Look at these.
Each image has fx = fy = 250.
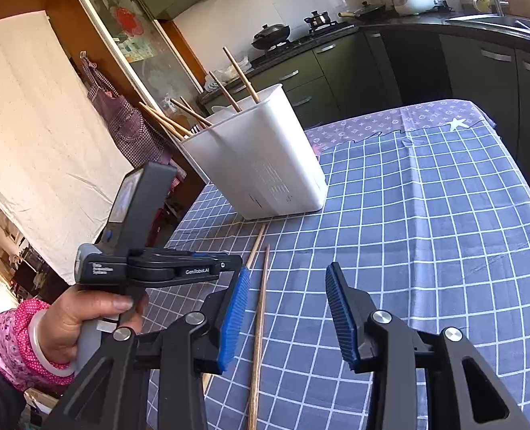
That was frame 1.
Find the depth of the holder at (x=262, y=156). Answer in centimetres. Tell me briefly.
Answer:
Looks like 27.1 cm.
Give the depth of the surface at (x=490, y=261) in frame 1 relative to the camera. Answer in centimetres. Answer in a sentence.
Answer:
That's 14.6 cm.
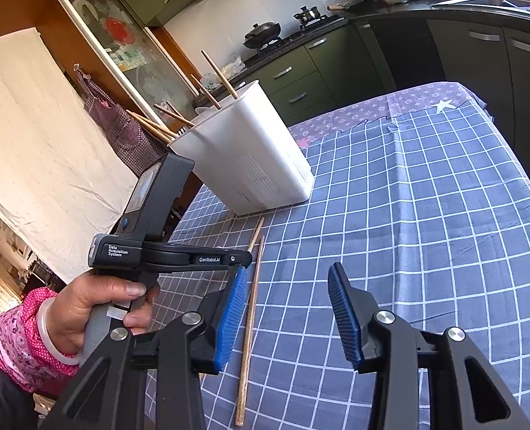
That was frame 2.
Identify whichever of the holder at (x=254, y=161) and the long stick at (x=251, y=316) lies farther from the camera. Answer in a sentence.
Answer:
My answer is the holder.
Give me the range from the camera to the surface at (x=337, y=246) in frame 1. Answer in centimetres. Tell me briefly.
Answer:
25.9 cm, roughly.
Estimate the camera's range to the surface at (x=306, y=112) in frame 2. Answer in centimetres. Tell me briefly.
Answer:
172.1 cm.
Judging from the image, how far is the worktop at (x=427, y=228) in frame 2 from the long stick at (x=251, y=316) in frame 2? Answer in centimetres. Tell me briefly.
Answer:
19.4 cm
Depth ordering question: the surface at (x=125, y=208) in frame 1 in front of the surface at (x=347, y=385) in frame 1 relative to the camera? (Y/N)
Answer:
N
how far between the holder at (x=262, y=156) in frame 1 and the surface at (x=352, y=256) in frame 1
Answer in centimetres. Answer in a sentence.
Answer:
I'd say 14.5 cm.
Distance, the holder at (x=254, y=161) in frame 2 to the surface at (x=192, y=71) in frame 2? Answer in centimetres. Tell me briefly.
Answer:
About 207.8 cm, straight-line.
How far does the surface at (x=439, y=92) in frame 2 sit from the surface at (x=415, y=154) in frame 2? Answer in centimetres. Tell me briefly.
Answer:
Looks like 17.9 cm.
